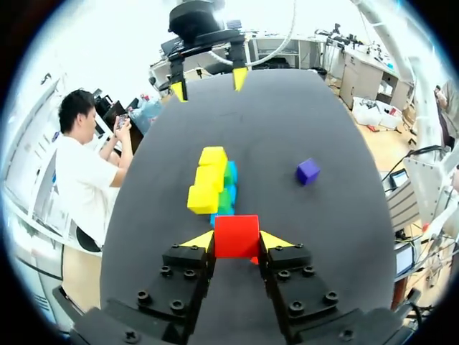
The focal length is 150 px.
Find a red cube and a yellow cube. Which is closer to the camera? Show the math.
Red cube: pixel (237, 233), depth ~ 9.9 cm
Yellow cube: pixel (203, 195), depth ~ 18.7 cm
Depths: 9.9 < 18.7
Closer to the camera: red cube
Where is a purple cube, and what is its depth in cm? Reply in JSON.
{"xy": [308, 172], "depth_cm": 24.0}
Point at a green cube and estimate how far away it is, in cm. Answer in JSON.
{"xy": [224, 197], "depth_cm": 21.3}
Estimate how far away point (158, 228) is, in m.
0.266
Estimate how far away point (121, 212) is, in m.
0.303
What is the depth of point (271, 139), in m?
0.334
